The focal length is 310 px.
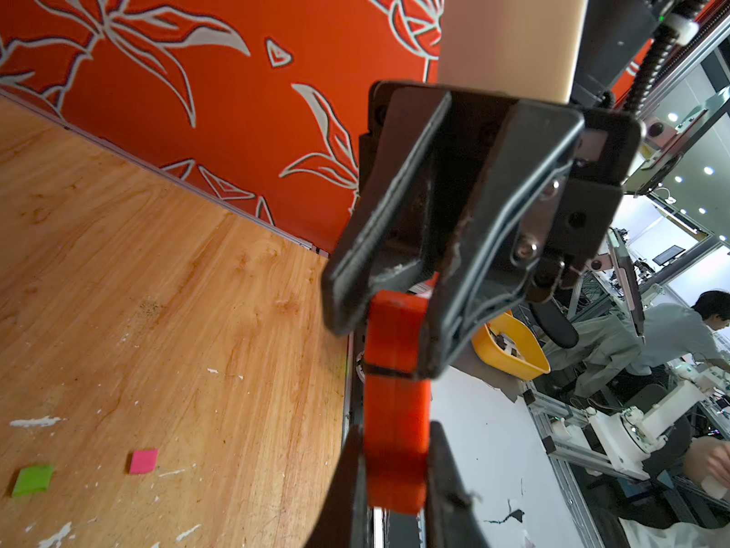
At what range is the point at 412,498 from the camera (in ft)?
0.218

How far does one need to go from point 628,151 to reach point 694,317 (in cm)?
275.7

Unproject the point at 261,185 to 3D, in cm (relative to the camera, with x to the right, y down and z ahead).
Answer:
(-20.9, -17.4, 66.0)

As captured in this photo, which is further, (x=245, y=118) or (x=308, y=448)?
(x=245, y=118)

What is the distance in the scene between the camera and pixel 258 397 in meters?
0.409

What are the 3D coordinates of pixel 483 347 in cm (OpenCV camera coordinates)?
(29.3, 16.7, 72.5)

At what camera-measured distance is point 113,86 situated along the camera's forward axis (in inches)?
21.93

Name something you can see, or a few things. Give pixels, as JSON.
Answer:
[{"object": "orange cover", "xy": [397, 333]}]

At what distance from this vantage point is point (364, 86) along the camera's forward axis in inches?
21.24

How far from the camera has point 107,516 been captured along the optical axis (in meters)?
0.284

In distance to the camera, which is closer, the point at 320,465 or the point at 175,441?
the point at 175,441

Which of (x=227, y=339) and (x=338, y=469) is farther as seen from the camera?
(x=227, y=339)

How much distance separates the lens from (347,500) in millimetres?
67

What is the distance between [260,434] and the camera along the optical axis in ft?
1.252

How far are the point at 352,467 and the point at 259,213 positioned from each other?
0.686 m

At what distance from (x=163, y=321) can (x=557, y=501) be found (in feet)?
2.424

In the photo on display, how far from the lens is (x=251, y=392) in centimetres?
40.7

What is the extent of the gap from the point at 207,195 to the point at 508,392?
0.772 metres
